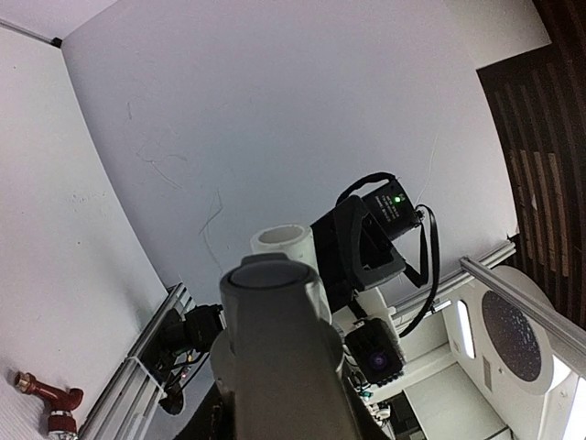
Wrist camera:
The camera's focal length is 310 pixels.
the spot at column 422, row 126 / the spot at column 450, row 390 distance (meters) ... 5.450
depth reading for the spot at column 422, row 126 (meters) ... 0.684
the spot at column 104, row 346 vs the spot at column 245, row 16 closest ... spot at column 104, row 346
